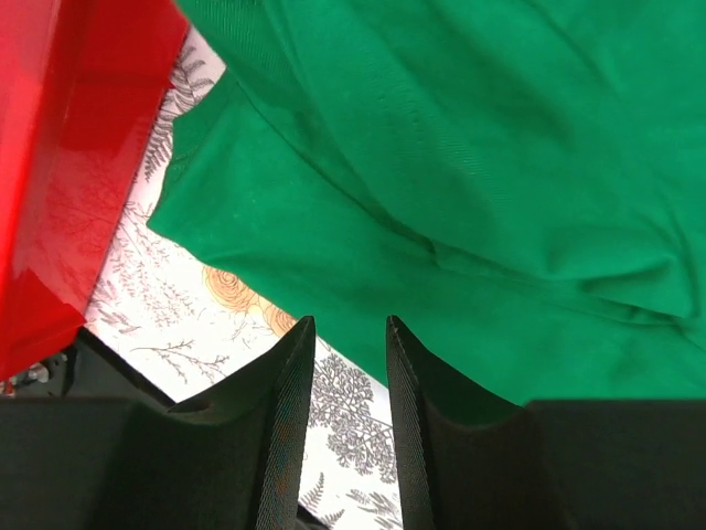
* **pixel [2, 245] camera range (inches):** 7.2
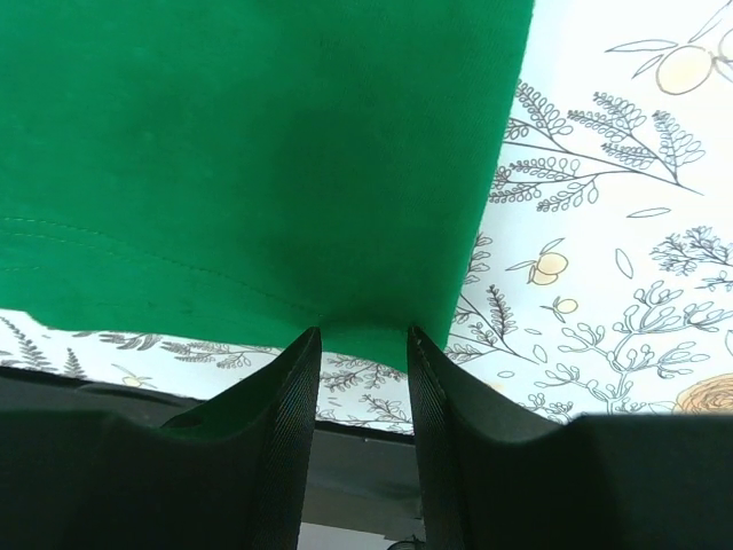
* **pixel [408, 71] camera range (inches):** 4.0
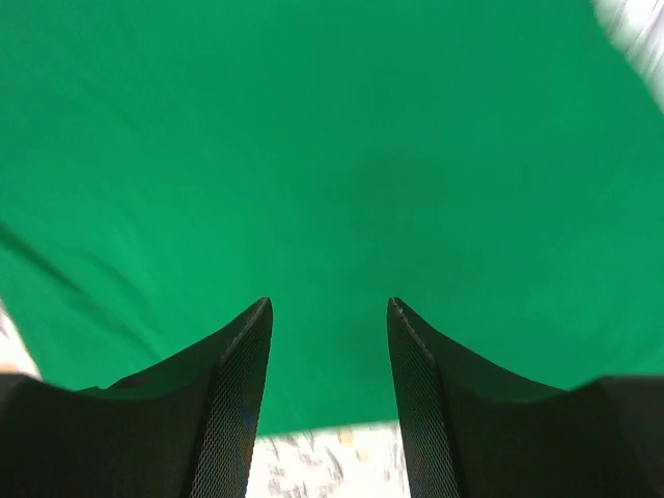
* **pixel [641, 381] camera range (inches):** 1.3
